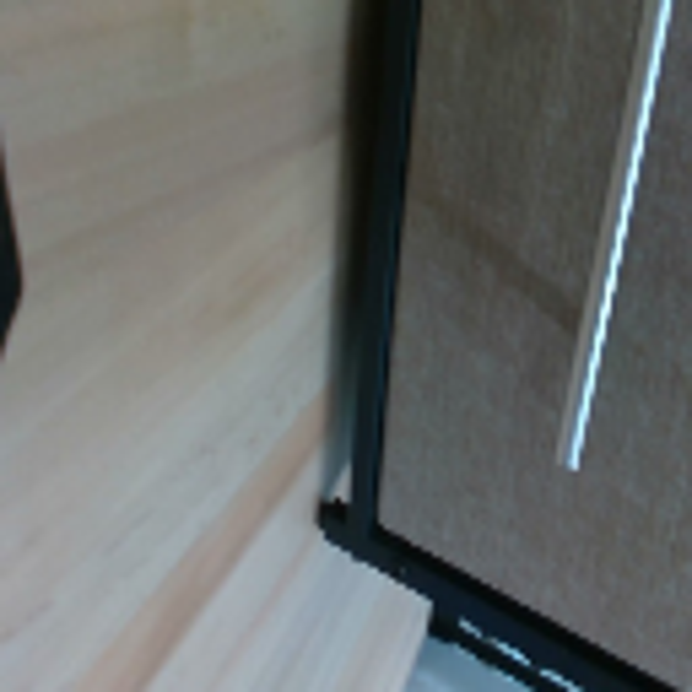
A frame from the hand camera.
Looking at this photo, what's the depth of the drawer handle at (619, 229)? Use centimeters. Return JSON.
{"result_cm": 27.9}
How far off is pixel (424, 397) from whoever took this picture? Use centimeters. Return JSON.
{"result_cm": 35.2}
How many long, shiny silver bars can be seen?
One
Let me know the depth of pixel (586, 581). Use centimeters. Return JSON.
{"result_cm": 33.8}
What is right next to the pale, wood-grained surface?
A brownish-grey panel with a black frame is next to it.
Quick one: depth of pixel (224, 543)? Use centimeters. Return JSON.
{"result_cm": 28.7}
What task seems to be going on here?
Unclear, possibly opening a door or drawer
